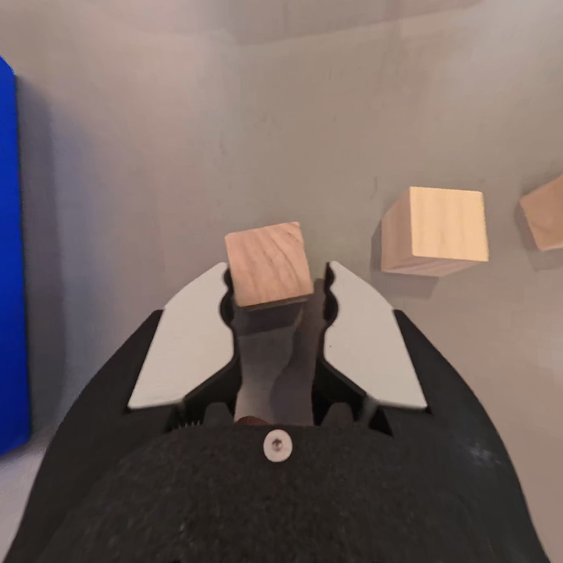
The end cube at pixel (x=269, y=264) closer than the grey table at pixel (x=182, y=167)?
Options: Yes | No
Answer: Yes
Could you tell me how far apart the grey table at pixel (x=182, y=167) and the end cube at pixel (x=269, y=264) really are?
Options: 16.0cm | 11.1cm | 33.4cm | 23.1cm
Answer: 11.1cm
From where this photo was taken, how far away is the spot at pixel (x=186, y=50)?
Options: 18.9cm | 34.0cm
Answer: 18.9cm
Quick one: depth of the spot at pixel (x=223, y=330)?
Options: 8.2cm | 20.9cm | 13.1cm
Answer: 8.2cm
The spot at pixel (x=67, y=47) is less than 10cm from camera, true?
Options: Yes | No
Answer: No
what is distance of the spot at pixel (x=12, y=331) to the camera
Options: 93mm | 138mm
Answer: 138mm
